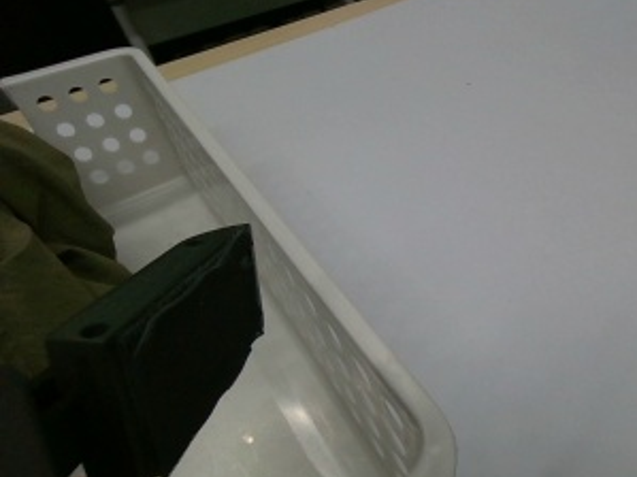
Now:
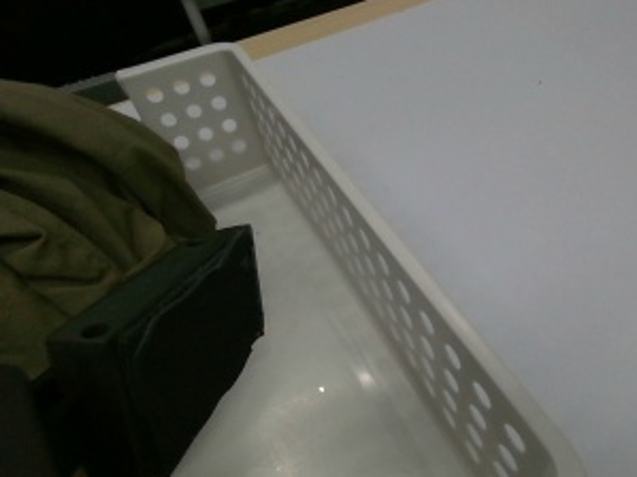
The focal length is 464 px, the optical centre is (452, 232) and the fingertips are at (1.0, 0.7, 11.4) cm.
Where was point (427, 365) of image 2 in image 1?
[347, 388]
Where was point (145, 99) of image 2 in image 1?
[37, 107]
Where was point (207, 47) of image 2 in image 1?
[103, 53]
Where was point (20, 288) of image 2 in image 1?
out of view
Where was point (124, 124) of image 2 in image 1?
[13, 136]
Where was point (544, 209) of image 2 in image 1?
[476, 209]
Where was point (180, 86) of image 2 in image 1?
[76, 93]
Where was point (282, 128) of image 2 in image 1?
[189, 138]
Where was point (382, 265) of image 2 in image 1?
[290, 280]
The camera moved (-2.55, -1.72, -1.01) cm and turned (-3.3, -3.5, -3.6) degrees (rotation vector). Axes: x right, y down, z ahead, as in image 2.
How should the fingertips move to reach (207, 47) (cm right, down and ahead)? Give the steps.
In image 1: (103, 53)
Lens distortion: small
Without the rotation = (103, 53) rotated by (3.3, 3.5, 3.6) degrees = (150, 9)
Parallax in x = 150 - 207 = -57 px
Pixels from centre = 150 - 452 = -302 px
Depth = (focal length * move right - pixels from centre * move ahead) / parallax = (464 * (-2.55) - (-302) * (-1.01)) / (-57) = (-1183.2 - 305.02) / (-57) = -1488.22 / (-57) = 26.1 cm
Right of the camera: about -13.9 cm
Down from the camera: about -10.5 cm
Offset = (right, down, depth) - fingertips = (-13.9, -10.5, 26.1) - (1.0, 0.7, 11.4) = (-14.9, -11.2, 14.7) cm
Between the fingers? no
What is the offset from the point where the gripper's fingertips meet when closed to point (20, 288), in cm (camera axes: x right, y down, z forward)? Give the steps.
In image 1: out of view, so can't triangulate
Depth by eye: about 14.5 cm
Right of the camera = (x - centre x) * depth / focal length = (20 - 452) * 14.5 / 464 = -13.5 cm
Down from the camera = (y - centre y) * depth / focal length = (288 - 232) * 14.5 / 464 = 1.8 cm
Offset = (right, down, depth) - fingertips = (-13.5, 1.8, 14.5) - (1.0, 0.7, 11.4) = (-14.5, 1.1, 3.1) cm
Between the fingers? no
